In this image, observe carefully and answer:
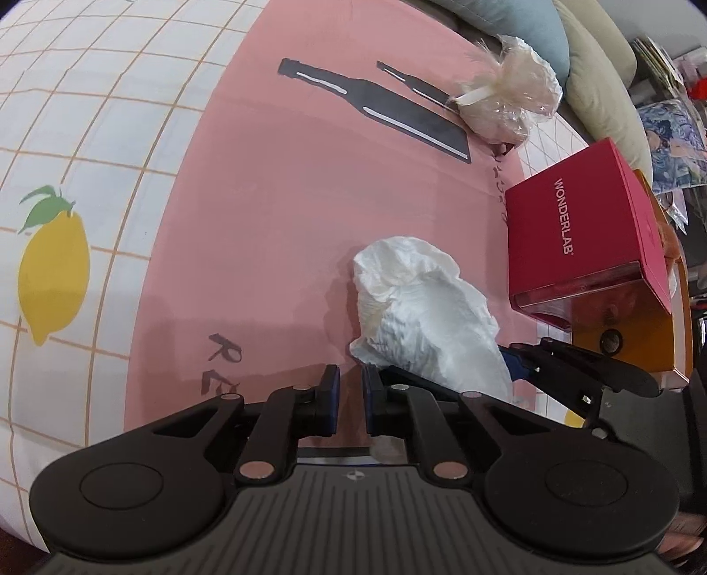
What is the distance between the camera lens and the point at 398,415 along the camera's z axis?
0.098 metres

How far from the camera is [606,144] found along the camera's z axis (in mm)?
177

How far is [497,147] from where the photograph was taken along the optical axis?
0.931ft

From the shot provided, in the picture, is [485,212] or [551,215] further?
[485,212]

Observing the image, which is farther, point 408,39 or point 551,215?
point 408,39

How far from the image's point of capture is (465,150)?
10.35 inches

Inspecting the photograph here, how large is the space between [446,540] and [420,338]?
0.355ft

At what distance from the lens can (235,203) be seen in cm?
16.5

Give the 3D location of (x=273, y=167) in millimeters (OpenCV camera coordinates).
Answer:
(-48, -75, 179)

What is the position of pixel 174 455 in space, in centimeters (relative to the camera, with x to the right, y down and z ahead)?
(-4.0, 3.6, 6.0)

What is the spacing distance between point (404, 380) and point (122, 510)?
11.7 cm

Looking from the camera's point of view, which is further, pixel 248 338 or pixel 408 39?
pixel 408 39

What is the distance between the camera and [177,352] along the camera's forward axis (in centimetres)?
13.9

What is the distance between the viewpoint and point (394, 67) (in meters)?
0.248

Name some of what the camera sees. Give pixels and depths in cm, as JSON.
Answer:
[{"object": "pink table", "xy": [274, 212], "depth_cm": 17.5}, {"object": "red box", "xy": [579, 239], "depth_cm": 19.6}, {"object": "white cloth", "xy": [424, 319], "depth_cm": 14.9}]

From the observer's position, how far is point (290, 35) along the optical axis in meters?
0.205

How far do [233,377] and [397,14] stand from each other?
1.308 feet

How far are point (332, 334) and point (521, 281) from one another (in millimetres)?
162
